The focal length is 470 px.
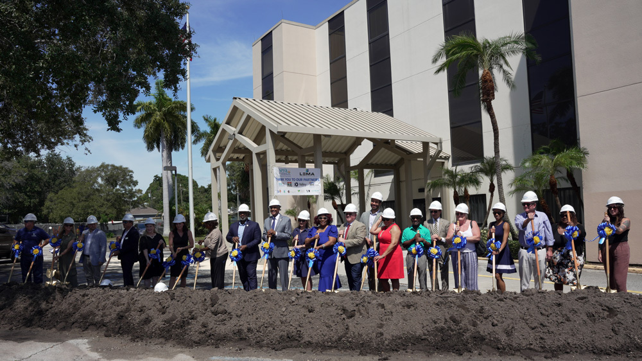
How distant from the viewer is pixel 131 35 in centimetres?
899

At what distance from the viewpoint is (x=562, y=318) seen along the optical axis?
527 centimetres

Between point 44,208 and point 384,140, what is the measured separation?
164 ft

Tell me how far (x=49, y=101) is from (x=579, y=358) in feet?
36.9

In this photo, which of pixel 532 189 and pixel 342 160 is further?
pixel 342 160

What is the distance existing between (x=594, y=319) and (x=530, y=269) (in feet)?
6.50

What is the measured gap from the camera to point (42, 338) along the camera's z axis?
21.2ft

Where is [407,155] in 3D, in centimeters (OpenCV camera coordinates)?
(348, -102, 1898)

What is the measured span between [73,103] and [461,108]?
1633 cm

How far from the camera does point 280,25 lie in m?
31.4

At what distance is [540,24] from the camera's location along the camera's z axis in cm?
1816

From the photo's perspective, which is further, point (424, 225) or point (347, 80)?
point (347, 80)

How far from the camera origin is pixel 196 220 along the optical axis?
35.5m

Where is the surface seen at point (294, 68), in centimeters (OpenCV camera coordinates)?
(-175, -737, 3117)

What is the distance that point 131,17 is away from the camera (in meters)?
9.68

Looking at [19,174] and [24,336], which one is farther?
[19,174]

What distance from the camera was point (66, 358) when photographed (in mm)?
5598

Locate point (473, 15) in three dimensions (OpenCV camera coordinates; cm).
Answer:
(675, -731, 2097)

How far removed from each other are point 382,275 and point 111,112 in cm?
613

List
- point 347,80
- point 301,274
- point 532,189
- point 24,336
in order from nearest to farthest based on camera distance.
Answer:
point 24,336 → point 301,274 → point 532,189 → point 347,80

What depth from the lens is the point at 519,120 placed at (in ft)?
62.0

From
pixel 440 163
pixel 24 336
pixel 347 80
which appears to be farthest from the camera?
pixel 347 80

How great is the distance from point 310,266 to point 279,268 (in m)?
1.10
